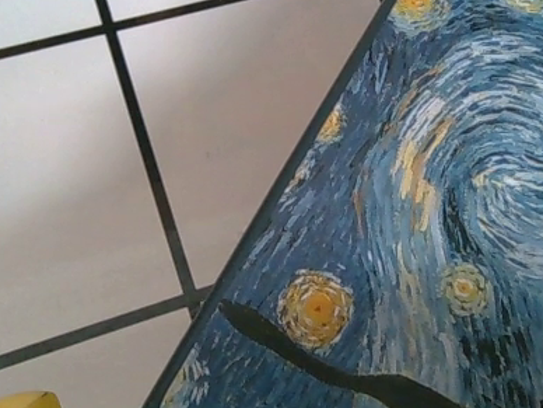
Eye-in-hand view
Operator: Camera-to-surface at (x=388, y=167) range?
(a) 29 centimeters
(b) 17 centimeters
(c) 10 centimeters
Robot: (c) 10 centimeters
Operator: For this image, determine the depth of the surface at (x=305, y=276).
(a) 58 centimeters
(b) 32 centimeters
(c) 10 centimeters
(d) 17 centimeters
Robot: (c) 10 centimeters
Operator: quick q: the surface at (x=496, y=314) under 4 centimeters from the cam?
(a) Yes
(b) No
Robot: (b) No
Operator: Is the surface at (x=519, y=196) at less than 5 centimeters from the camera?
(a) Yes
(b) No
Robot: (b) No
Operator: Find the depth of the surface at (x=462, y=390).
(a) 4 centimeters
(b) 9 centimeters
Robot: (b) 9 centimeters
